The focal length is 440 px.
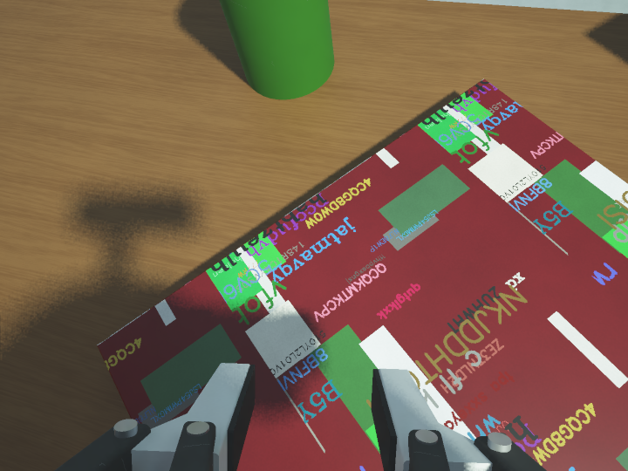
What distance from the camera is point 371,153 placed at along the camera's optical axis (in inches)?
10.93

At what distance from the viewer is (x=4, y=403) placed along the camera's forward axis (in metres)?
0.24

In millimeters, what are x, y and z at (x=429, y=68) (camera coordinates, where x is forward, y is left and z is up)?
(303, -79, 114)

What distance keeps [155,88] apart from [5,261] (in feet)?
0.51

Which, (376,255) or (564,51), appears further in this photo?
(564,51)

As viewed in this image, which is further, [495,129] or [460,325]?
[495,129]

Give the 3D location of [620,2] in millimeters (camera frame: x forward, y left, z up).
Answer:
(1546, -1071, 815)

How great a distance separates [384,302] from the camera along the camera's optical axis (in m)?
0.21

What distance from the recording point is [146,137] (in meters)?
0.31

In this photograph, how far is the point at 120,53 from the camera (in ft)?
1.15

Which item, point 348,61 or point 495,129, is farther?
point 348,61

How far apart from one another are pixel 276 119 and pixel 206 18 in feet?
0.41

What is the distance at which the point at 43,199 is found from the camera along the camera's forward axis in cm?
29.5

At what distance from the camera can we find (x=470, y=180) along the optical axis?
23.3 cm

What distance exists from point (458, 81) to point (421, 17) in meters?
0.07

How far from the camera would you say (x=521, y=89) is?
285mm

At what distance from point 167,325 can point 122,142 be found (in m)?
0.15
